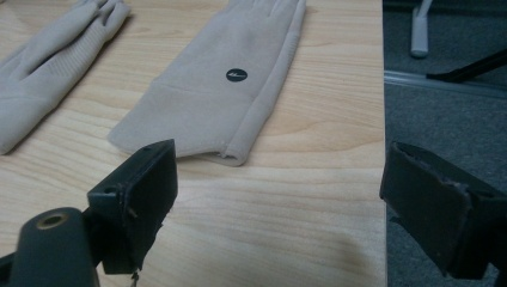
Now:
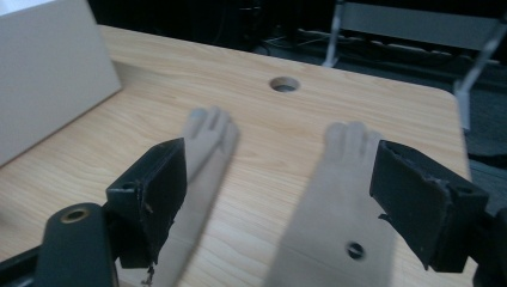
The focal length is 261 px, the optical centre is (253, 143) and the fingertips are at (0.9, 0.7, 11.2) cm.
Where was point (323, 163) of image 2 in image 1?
[216, 14]
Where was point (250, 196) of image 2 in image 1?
[133, 61]
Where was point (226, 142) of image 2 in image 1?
[112, 18]
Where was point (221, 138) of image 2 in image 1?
[102, 10]
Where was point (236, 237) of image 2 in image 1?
[108, 95]
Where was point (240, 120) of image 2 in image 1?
[138, 6]
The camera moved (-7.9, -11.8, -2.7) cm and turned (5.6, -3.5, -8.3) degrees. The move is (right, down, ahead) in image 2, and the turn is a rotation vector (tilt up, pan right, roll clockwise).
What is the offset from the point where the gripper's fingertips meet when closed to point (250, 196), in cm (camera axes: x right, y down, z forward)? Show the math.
In image 1: (133, 61)
Lens distortion: small
Without the rotation = (133, 61) rotated by (-5.6, 3.5, 8.3) degrees = (165, 75)
Disparity in y = 75 - 196 = -121 px
Pixels from centre = 75 - 143 = -68 px
Depth = (focal length · move down - pixels from centre · move ahead) / disparity = (261 · (-11.8) - (-68) · (-2.7)) / (-121) = (-3079.8 - 183.6) / (-121) = -3263.4 / (-121) = 27.0 cm
Right of the camera = (x - centre x) · depth / focal length = (250 - 253) · 27.0 / 261 = -0.3 cm
Down from the camera = (y - centre y) · depth / focal length = (196 - 143) · 27.0 / 261 = 5.5 cm
Offset = (right, down, depth) - fingertips = (-0.3, 5.5, 27.0) - (0.9, 0.7, 11.2) = (-1.2, 4.8, 15.8) cm
Would the fingertips close on that exact spot? no
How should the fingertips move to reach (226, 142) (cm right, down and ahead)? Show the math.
In image 1: (112, 18)
Lens distortion: small
Without the rotation = (112, 18) rotated by (-5.6, 3.5, 8.3) degrees = (154, 35)
Disparity in y = 35 - 142 = -107 px
Pixels from centre = 35 - 143 = -108 px
Depth = (focal length · move down - pixels from centre · move ahead) / disparity = (261 · (-11.8) - (-108) · (-2.7)) / (-107) = (-3079.8 - 291.6) / (-107) = -3371.4 / (-107) = 31.5 cm
Right of the camera = (x - centre x) · depth / focal length = (226 - 253) · 31.5 / 261 = -3.3 cm
Down from the camera = (y - centre y) · depth / focal length = (142 - 143) · 31.5 / 261 = -0.1 cm
Offset = (right, down, depth) - fingertips = (-3.3, -0.1, 31.5) - (0.9, 0.7, 11.2) = (-4.2, -0.8, 20.3) cm
Would the fingertips close on that exact spot? no
